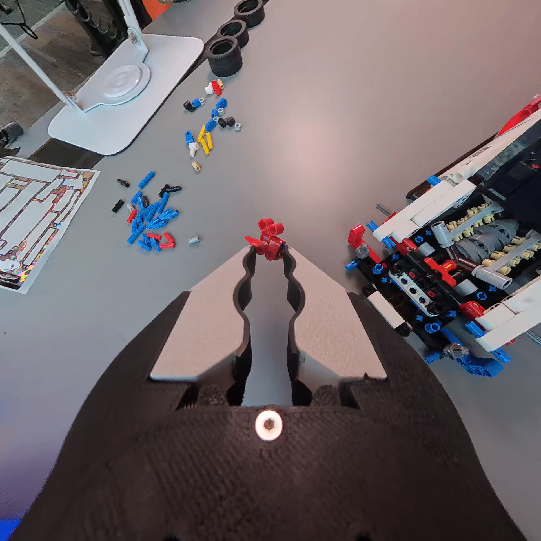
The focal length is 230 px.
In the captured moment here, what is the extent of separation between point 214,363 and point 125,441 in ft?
0.08

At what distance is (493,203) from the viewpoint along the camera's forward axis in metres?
0.14

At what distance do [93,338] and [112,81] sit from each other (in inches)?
14.06

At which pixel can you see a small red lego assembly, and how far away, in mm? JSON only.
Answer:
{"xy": [270, 237], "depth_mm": 145}

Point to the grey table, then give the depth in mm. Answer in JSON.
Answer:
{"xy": [307, 132], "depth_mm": 241}

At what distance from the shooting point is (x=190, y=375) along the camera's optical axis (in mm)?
64

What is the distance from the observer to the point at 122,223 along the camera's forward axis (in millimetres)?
249

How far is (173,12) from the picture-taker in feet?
1.25

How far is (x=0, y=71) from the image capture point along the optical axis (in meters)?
2.09

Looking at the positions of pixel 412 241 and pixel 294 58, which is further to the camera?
pixel 294 58

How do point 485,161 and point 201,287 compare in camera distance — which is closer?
point 201,287

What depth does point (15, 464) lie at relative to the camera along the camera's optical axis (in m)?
0.18

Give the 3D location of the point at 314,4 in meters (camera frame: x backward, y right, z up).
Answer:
(-0.312, 0.061, 0.365)

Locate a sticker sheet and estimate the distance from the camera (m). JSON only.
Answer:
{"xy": [35, 222], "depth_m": 0.262}

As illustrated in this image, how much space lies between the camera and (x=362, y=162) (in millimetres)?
216

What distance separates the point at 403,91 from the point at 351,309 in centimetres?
27.0

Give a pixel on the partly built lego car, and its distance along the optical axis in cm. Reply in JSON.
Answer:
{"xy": [456, 263], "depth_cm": 14.0}

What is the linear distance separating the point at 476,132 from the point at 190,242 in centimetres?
27.8

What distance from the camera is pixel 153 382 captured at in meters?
0.06

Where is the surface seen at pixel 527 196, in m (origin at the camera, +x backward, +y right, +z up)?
(-0.122, 0.138, 0.040)

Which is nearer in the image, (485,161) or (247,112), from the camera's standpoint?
(485,161)
